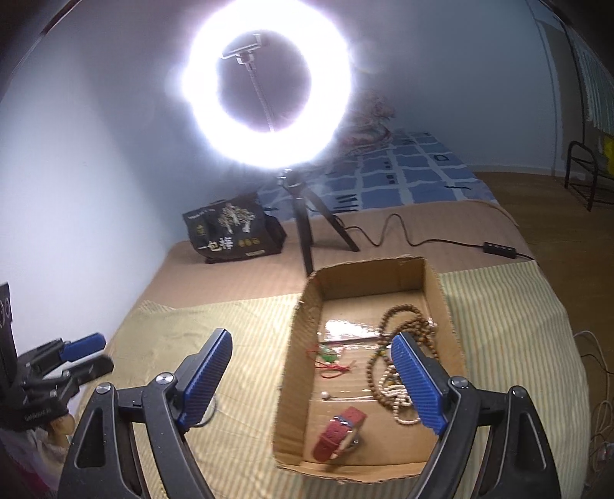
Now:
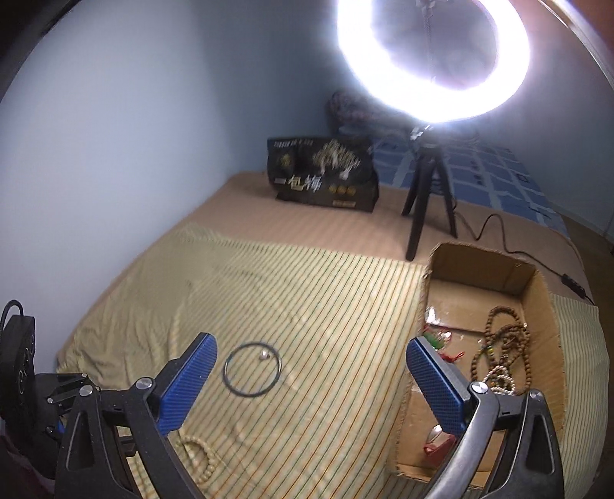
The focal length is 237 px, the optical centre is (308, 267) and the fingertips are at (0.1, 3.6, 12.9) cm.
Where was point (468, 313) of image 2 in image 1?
[362, 322]
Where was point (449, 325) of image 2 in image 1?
[342, 339]
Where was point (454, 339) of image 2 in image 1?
[348, 350]
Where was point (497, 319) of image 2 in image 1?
[393, 320]
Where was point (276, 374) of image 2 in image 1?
[214, 406]
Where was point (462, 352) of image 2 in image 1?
[355, 360]
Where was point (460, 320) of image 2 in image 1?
[353, 331]
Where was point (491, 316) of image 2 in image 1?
[384, 320]
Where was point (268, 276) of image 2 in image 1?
[203, 333]
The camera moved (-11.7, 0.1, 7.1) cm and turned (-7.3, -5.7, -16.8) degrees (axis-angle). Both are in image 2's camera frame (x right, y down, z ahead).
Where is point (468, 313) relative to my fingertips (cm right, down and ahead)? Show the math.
In image 1: (362, 322)
Lens distortion: too large to triangulate
Estimated depth ≈ 24.6 cm
Right of the camera ≈ 20.2 cm
Down from the camera ≈ 5.8 cm
Offset = (right, down, depth) - fingertips = (20.2, 5.8, 24.6) - (0.1, 3.6, 12.9) = (20.1, 2.2, 11.7) cm
Would the fingertips close on that exact spot? no
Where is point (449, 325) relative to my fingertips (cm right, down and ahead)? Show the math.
In image 1: (342, 339)
Lens distortion: too large to triangulate
Estimated depth ≈ 24.0 cm
Right of the camera ≈ 16.8 cm
Down from the camera ≈ 7.0 cm
Offset = (right, down, depth) - fingertips = (16.8, 7.0, 24.0) - (0.1, 3.6, 12.9) = (16.7, 3.4, 11.1) cm
Would the fingertips close on that exact spot? no
